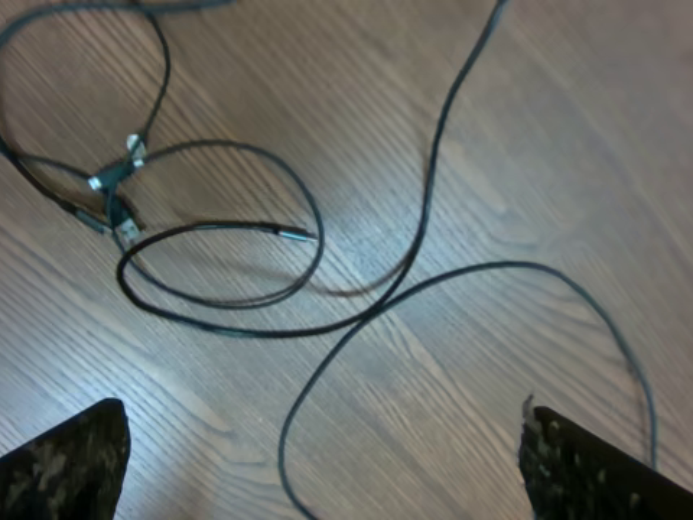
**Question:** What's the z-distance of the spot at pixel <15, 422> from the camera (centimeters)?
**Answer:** 35.4 cm

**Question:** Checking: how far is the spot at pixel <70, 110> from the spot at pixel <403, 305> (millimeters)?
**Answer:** 282 mm

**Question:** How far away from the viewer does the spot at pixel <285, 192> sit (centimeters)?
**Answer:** 34.8 cm

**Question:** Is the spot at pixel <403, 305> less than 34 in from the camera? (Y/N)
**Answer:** Y

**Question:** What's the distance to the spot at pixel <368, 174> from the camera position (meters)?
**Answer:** 0.354 m

